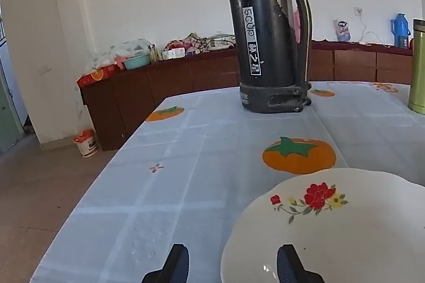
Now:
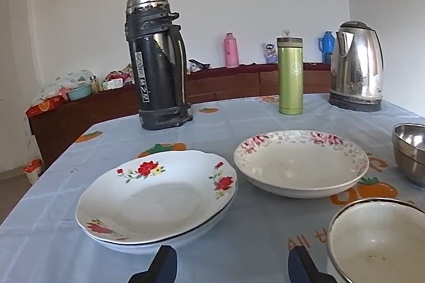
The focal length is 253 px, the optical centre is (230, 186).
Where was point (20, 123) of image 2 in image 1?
[70, 93]
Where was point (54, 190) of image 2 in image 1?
[129, 202]
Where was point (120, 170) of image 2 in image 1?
[275, 198]
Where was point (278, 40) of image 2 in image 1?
[416, 22]
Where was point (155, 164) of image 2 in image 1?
[331, 189]
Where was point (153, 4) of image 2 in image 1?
out of view
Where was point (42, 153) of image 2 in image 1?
[95, 124]
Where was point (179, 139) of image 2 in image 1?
[312, 132]
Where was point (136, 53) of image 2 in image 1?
[244, 9]
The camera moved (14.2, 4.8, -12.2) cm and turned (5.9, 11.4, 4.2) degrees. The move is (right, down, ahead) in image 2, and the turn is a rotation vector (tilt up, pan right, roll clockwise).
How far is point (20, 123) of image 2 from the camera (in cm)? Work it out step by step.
In image 1: (70, 93)
Lens distortion: too large to triangulate
Depth: about 227.6 cm
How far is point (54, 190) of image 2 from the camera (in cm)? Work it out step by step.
In image 1: (129, 202)
Lens distortion: too large to triangulate
Depth: about 35.8 cm
